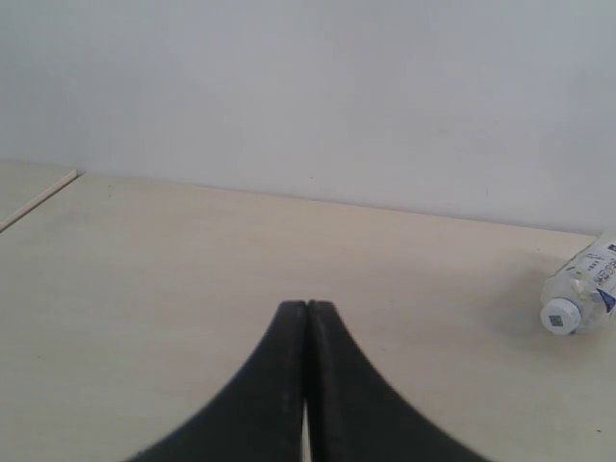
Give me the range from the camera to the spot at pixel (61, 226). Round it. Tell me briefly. It's 57 centimetres away.
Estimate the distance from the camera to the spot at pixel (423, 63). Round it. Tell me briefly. The camera is 58 centimetres from the spot at pixel (423, 63).
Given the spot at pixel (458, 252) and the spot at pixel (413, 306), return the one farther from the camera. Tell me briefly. The spot at pixel (458, 252) sits farther back.
